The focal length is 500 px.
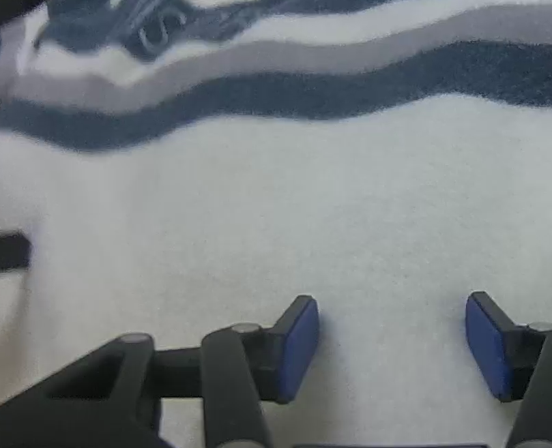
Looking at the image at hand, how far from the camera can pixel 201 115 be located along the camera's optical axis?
23.7cm

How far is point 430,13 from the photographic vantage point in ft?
0.769

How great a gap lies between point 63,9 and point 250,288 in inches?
17.73

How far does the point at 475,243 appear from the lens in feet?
0.530

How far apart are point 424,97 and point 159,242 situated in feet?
0.414

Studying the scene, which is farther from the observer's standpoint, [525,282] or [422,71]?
[422,71]

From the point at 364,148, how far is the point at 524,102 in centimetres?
7.2

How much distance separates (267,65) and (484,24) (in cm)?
10.9

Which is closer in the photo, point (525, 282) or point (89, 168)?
point (525, 282)

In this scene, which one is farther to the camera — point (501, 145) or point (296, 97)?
point (296, 97)

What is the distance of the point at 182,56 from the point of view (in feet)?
0.926

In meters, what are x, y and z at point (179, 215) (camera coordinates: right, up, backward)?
(-0.040, 0.003, -0.206)

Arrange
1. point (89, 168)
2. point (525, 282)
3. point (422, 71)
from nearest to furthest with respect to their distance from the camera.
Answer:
point (525, 282), point (422, 71), point (89, 168)

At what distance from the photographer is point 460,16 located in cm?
22.5

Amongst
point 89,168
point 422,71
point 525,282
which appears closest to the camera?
point 525,282

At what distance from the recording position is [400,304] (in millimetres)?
159

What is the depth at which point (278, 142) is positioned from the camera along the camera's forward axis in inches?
8.36

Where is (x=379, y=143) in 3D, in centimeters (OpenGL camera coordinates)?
(4.1, 3.2, -19.8)

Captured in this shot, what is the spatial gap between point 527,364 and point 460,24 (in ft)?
0.611

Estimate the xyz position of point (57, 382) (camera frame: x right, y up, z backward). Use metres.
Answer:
(-0.040, -0.028, -0.081)

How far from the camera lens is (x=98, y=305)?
0.196 m

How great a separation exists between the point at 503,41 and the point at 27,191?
0.251m

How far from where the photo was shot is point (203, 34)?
0.310m
